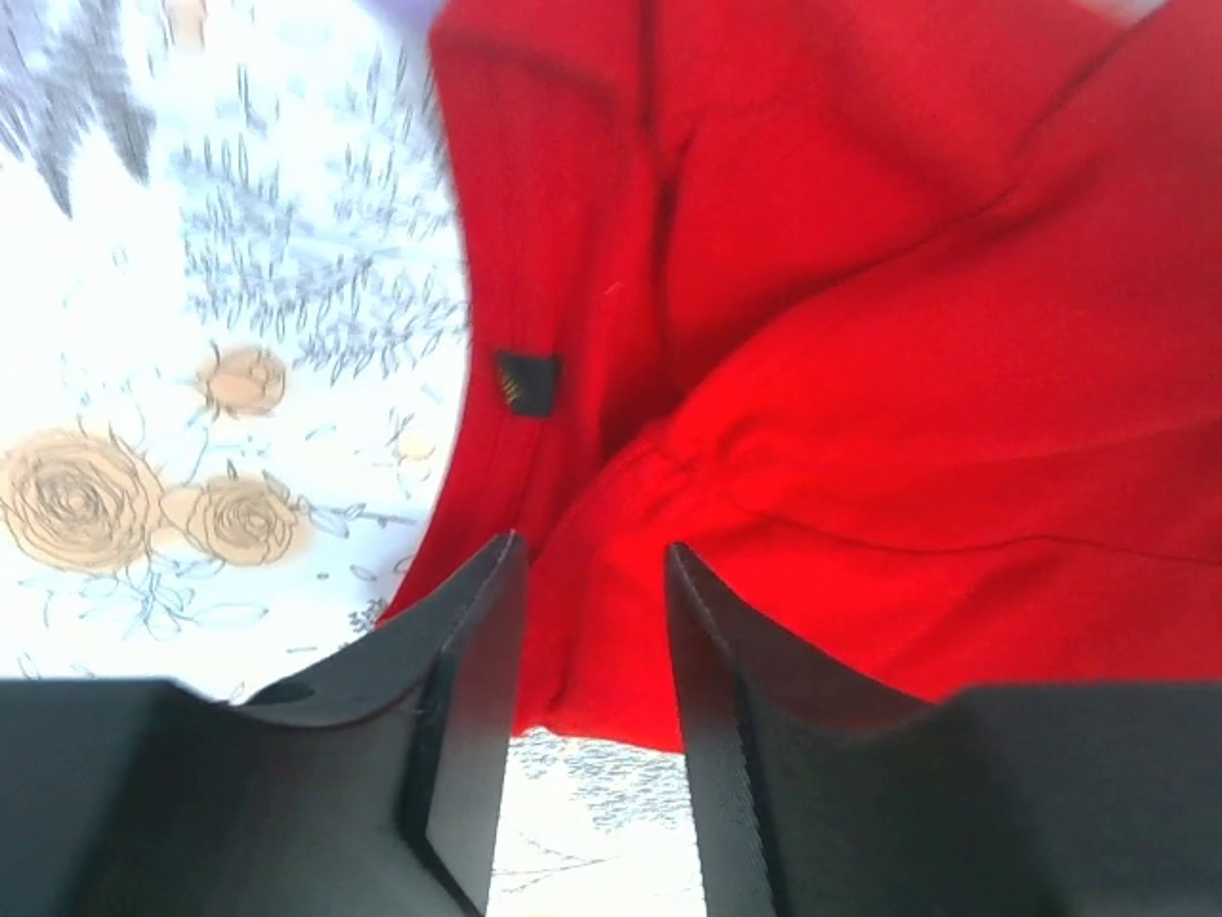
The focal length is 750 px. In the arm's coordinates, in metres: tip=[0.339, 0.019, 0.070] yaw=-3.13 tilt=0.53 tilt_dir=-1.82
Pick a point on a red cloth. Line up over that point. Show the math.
Red cloth: at (867, 268)
Spot straight below the gripper: (565, 470)
Error right in the image ≈ 0.078 m
Error up in the image ≈ 0.049 m
Image right, in the arm's axes = (cos(yaw), sin(yaw)) = (cos(-3.13), sin(-3.13)) = (-1.000, -0.012)
Image up, in the arm's axes = (-sin(yaw), cos(yaw)) = (0.012, -1.000)
Move = error right × image right + error up × image up = 0.078 × (-1.000, -0.012) + 0.049 × (0.012, -1.000) = (-0.077, -0.050) m
Target = tip + move = (0.339, 0.019) + (-0.077, -0.050) = (0.262, -0.031) m
Length of the move = √((-0.077)² + (-0.050)²) = 0.092 m
Lined up already (within 0.02 m)? 0.092 ≥ 0.02, so no
